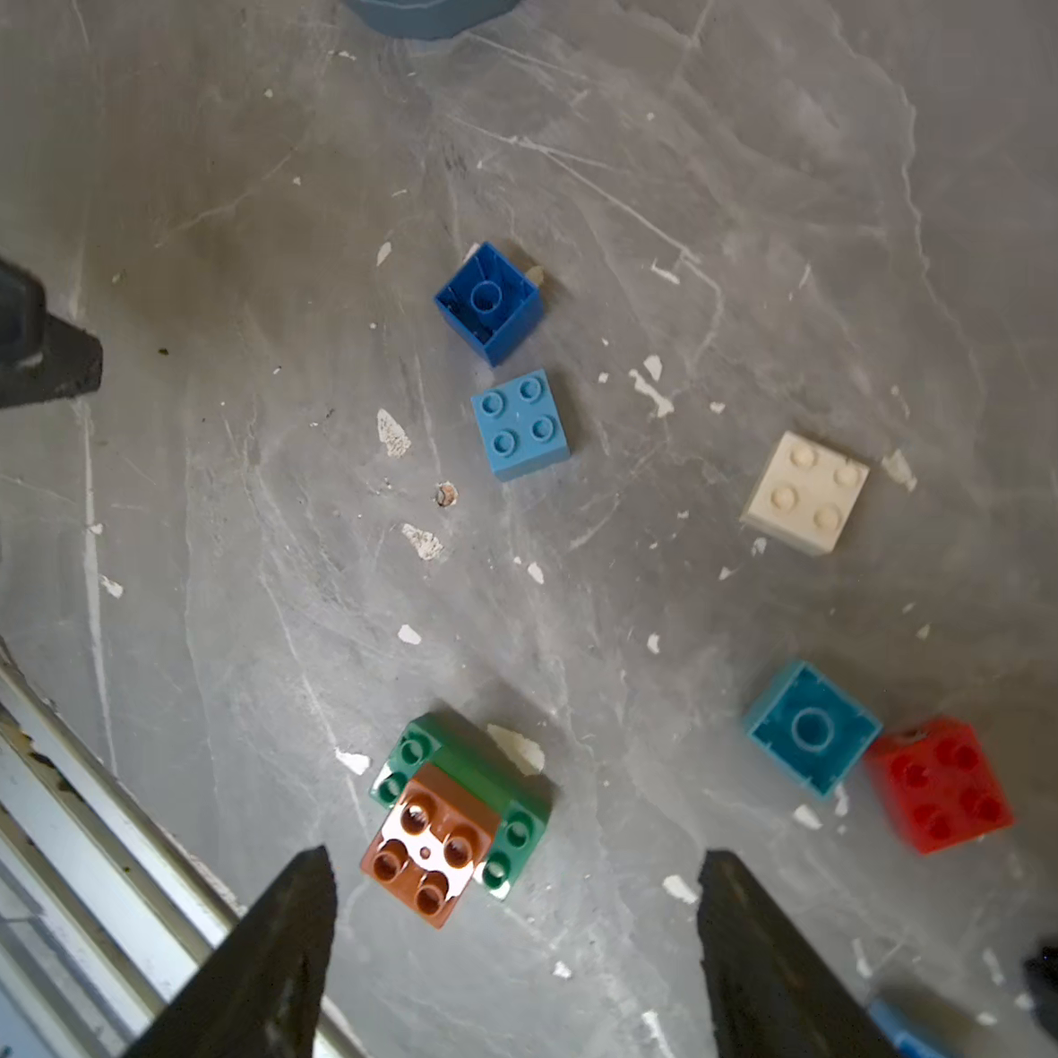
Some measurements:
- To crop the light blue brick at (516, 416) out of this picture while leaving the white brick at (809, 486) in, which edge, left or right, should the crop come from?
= left
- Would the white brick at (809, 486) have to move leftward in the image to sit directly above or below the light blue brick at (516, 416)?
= yes
